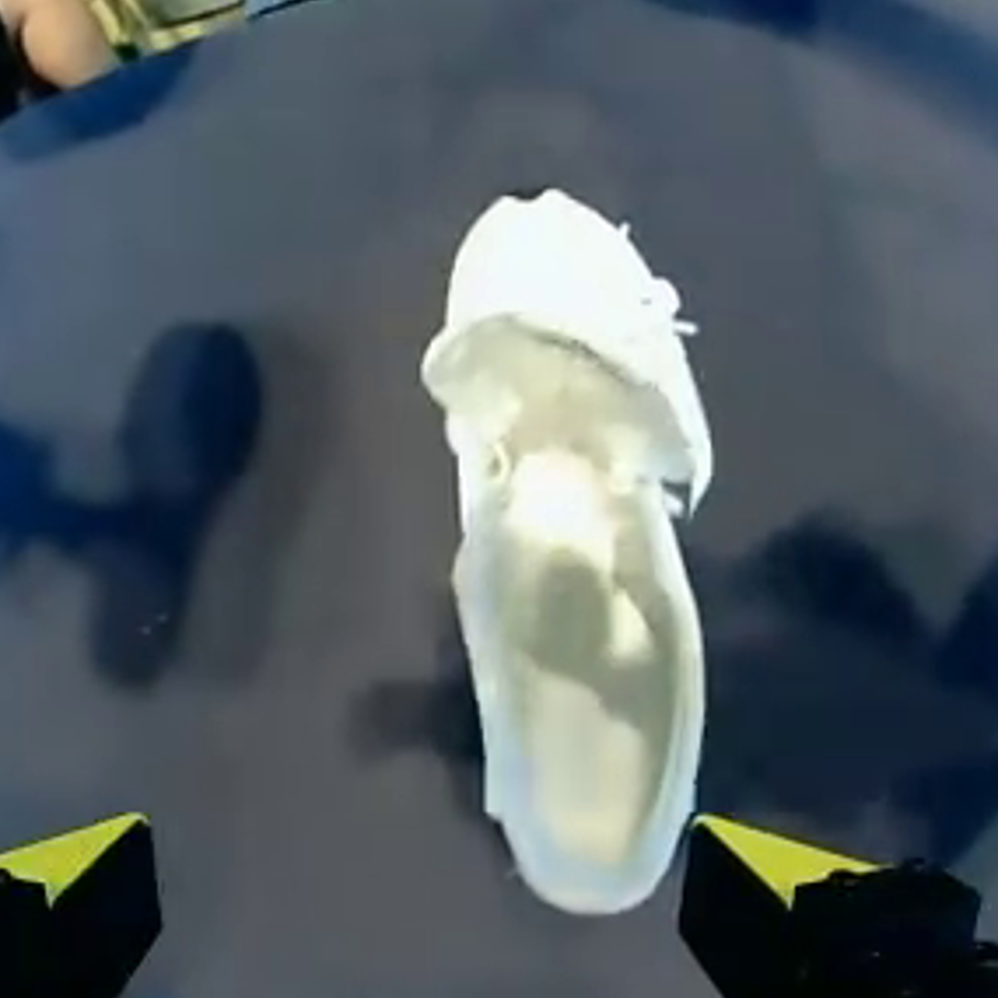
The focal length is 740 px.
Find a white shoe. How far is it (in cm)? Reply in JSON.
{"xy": [558, 376], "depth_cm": 22.5}
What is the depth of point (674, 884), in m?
0.304
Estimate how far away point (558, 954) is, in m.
0.312
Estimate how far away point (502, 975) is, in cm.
31.7
